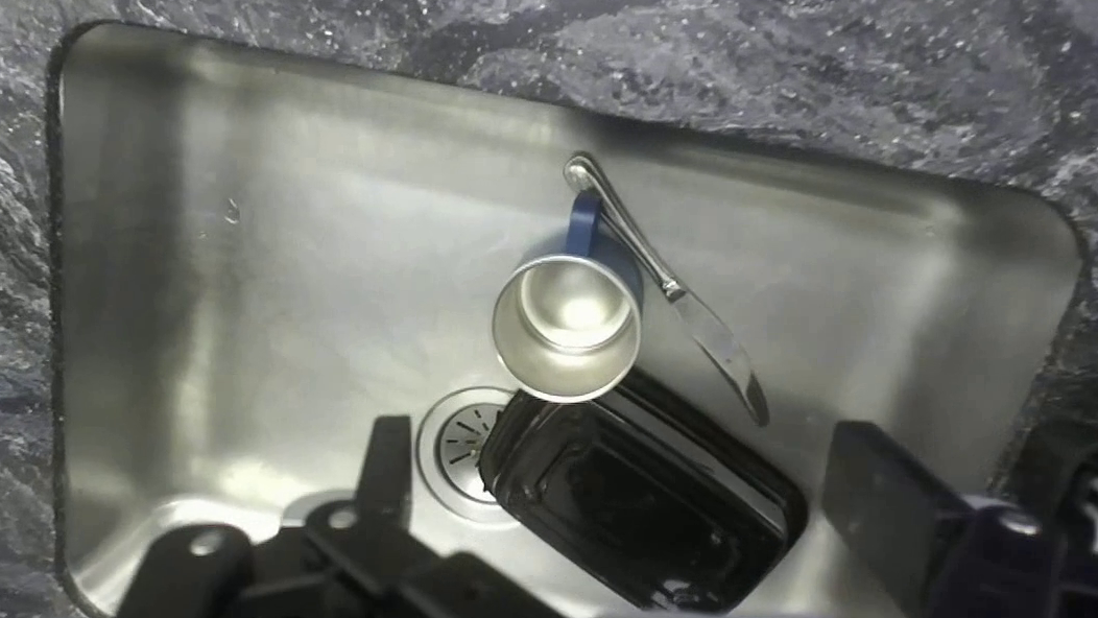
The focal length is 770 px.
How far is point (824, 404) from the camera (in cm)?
52.3
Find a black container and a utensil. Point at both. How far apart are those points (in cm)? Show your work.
Black container: pixel (620, 473), depth ≈ 52.1 cm
Utensil: pixel (582, 173), depth ≈ 50.5 cm
Offset across the image ≈ 20.2 cm
Depth offset = 52.1 − 50.5 = 1.6 cm
Total distance = √(offset across the image² + depth offset²) = √(20.2² + 1.6²) = 20.3 cm
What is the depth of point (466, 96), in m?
0.507
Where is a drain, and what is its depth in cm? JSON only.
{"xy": [453, 431], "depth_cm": 59.0}
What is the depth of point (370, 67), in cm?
37.7
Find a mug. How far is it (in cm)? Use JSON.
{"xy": [569, 301], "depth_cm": 53.6}
